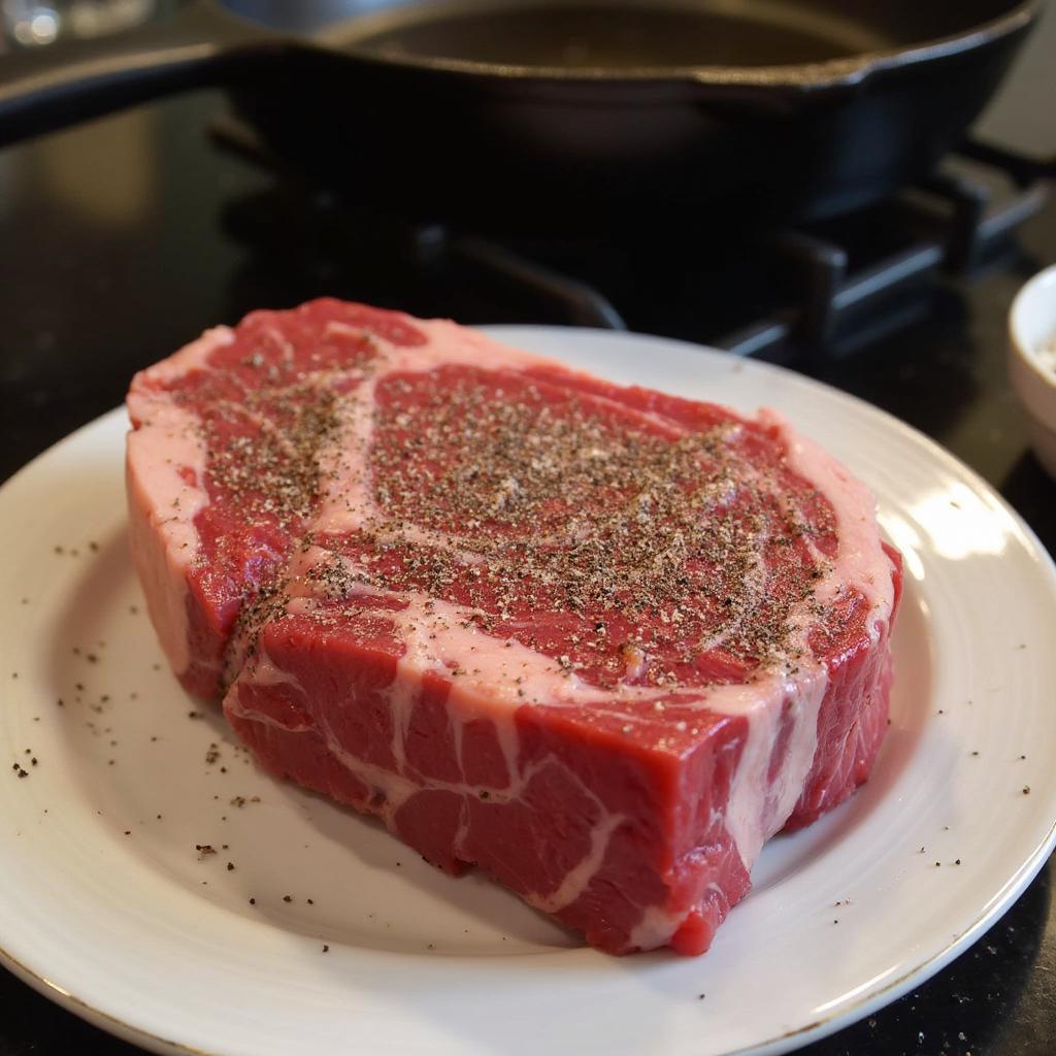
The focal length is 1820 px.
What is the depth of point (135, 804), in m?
0.358
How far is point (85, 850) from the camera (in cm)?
33.4
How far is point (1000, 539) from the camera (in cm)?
38.9
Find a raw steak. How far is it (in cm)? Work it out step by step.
Pixel: (514, 607)
Edge pixels: (133, 428), (867, 771)
Apparent size = sqrt((867 - 133)**2 + (771 - 428)**2) = 810 px
Physical size ~ 15.5 cm
Depth = focal length * physical size / apparent size = 1820 * 15.5 / 810 = 34.8 cm
